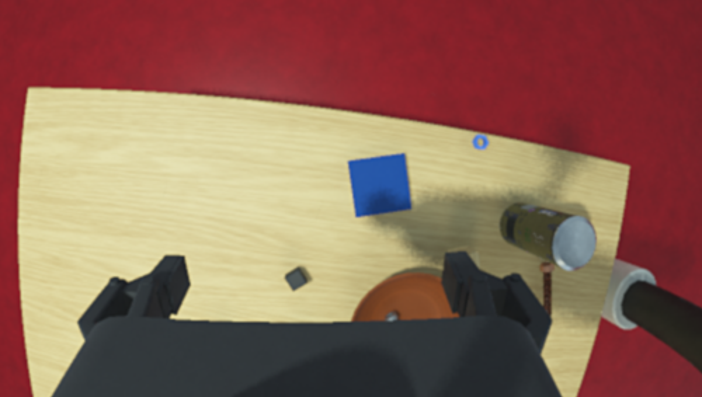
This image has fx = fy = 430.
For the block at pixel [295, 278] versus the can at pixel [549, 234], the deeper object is the block.
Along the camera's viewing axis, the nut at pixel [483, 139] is 48.3 centimetres out.
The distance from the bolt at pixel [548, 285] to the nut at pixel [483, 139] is 20.2 centimetres.
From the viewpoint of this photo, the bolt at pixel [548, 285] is 49.7 centimetres away.
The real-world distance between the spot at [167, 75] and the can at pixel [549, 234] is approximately 100.0 centimetres.
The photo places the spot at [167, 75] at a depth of 102.9 centimetres.
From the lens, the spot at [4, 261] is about 102.5 centimetres away.
